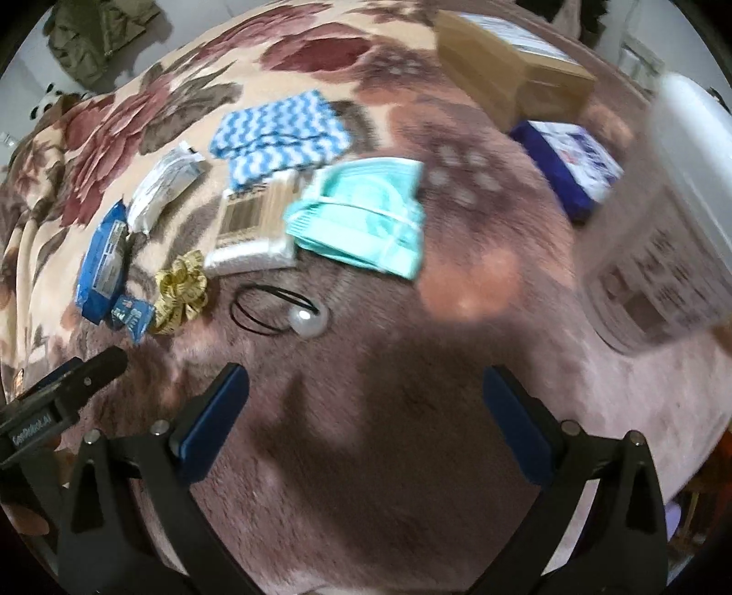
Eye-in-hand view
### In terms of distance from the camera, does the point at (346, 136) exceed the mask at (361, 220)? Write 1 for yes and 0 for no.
1

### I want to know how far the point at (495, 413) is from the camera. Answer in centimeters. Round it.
It's about 9 centimeters away.

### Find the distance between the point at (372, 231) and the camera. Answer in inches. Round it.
6 inches.

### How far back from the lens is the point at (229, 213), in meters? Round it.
The camera is 0.18 meters from the point at (229, 213).

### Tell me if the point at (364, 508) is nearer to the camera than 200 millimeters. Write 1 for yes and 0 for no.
1

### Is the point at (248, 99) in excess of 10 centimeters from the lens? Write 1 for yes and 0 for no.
1

